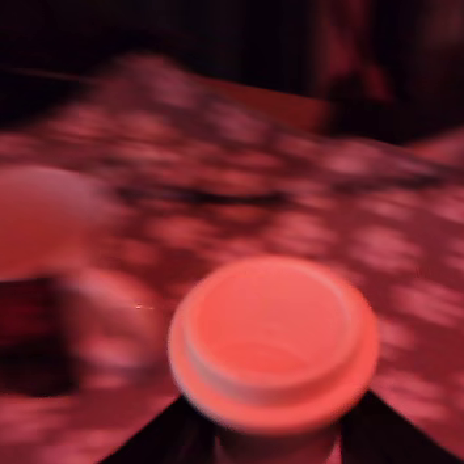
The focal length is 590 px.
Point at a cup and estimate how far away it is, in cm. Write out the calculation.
Pixel: (274, 341)
Edge pixels: (207, 414), (363, 298)
Size in the image = sqrt((363 - 207)^2 + (414 - 298)^2) = 194 px
Actual size ≈ 3.4 cm
Distance = focal length * actual size / size in the image = 590 * 3.4 / 194 = 10.3 cm
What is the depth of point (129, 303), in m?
0.238
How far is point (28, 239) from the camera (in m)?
0.252
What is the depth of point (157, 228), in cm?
37.2
